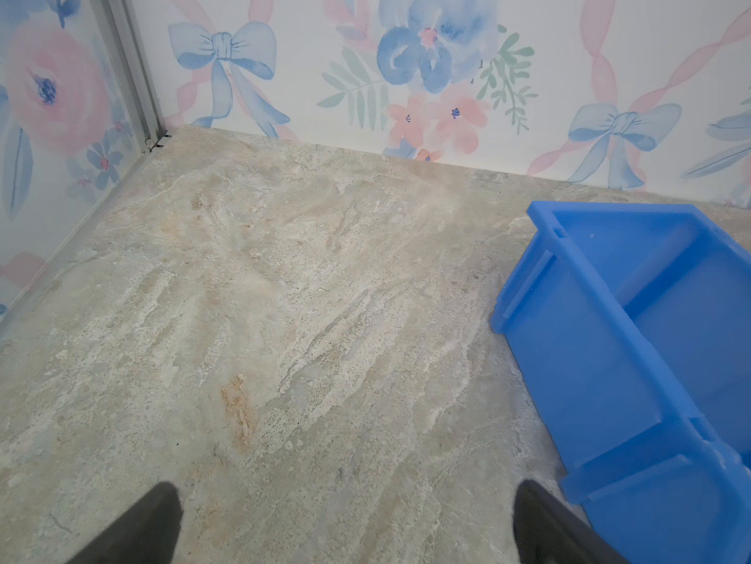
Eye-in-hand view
- I need the approach-axis distance from the fingertips to the blue bin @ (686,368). Report lengths in cm. No need to be exact.
- 17 cm along the approach axis.
- Sideways move to line up with the blue bin, please. Report lengths in cm. No need to be exact.
- My estimate is 29 cm to the right.
